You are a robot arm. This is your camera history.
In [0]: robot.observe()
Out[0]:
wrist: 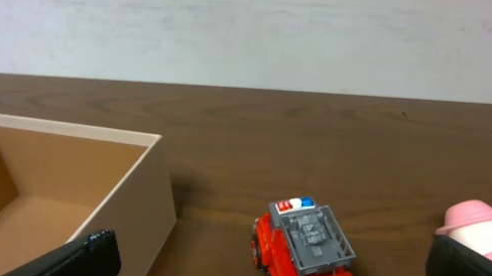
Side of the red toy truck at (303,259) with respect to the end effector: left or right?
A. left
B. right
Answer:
B
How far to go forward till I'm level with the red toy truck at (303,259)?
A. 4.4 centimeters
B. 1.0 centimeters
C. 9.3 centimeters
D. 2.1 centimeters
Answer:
C
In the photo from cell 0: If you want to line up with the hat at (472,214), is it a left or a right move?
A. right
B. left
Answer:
A
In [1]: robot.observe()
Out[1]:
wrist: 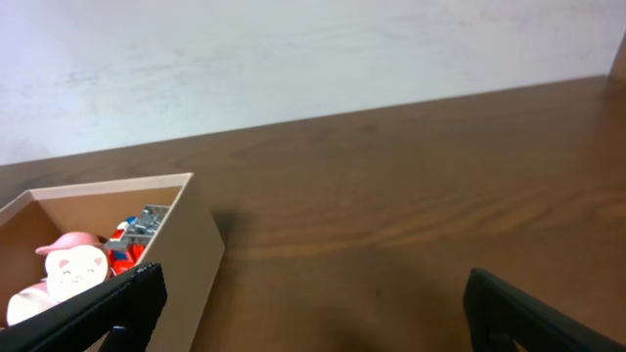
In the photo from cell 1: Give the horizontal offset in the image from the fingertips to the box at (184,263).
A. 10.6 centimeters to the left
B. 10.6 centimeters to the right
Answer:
A
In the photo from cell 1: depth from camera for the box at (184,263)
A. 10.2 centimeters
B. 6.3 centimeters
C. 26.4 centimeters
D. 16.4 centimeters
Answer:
C
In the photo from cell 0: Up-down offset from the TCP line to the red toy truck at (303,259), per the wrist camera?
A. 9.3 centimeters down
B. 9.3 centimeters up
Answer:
A
